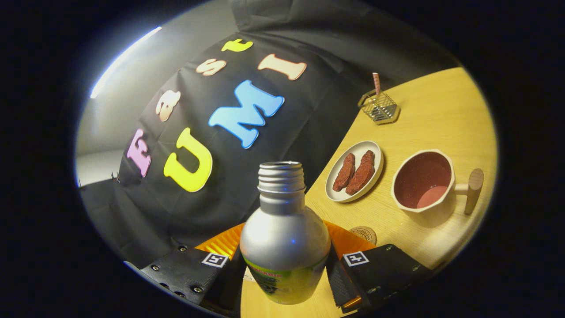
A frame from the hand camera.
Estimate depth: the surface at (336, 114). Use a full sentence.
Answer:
From the lens, the surface at (336, 114) is about 66.1 cm away.
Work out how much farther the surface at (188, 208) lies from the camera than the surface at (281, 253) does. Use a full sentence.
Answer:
Taking the surface at (281, 253) as the reference, the surface at (188, 208) is farther away by 52.5 cm.
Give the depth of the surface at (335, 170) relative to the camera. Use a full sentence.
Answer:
The scene depth at the surface at (335, 170) is 40.7 cm.
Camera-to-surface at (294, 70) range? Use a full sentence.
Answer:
In camera coordinates, the surface at (294, 70) has a depth of 64.6 cm.
